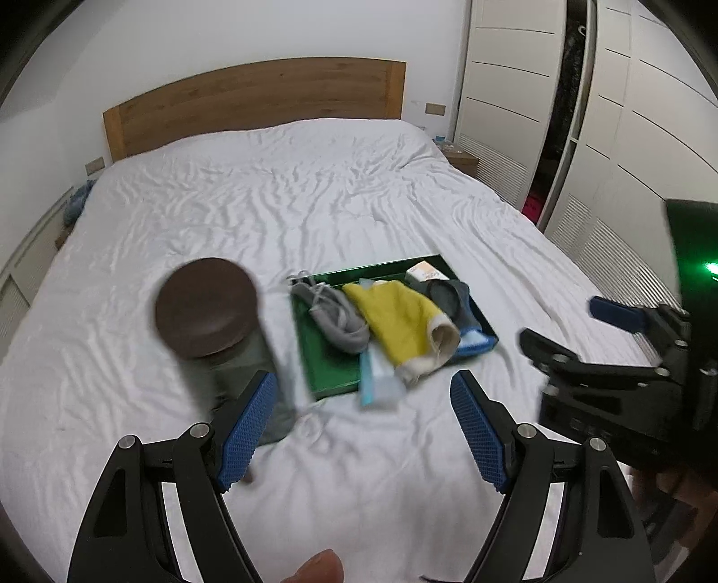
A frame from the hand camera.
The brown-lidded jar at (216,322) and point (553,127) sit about 1547 mm from each other.
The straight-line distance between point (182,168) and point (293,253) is 768 mm.
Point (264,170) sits 857 mm from the camera.
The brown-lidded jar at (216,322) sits 181 mm from the camera.
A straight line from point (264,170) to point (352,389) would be 834 mm long.
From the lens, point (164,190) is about 754 mm away.
